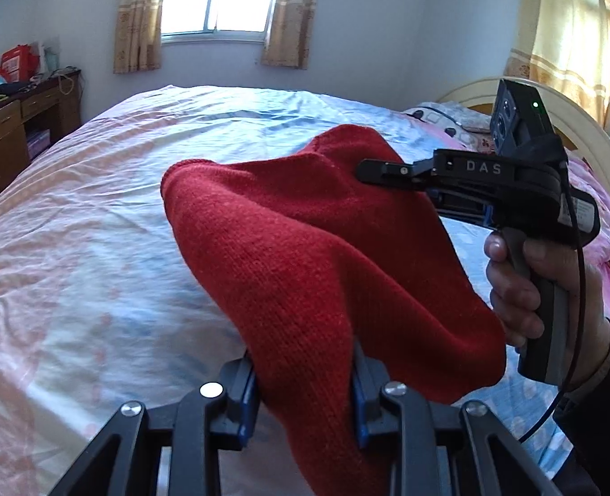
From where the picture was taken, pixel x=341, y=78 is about 191 centimetres away.
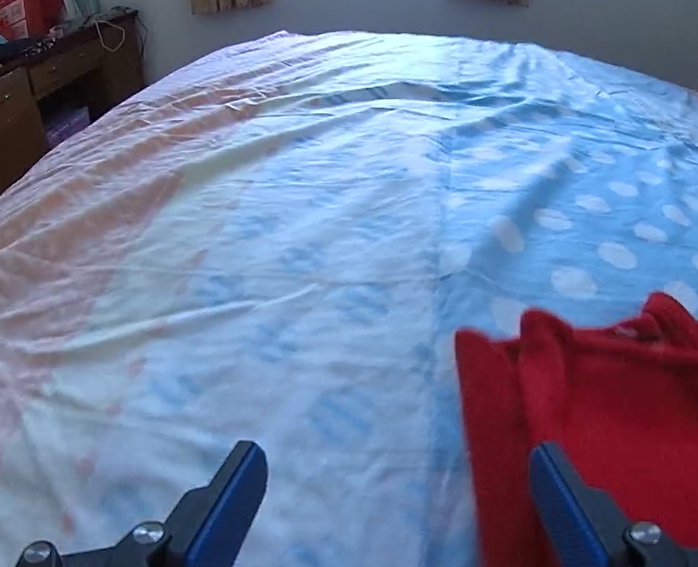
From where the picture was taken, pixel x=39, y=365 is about 21 centimetres away.
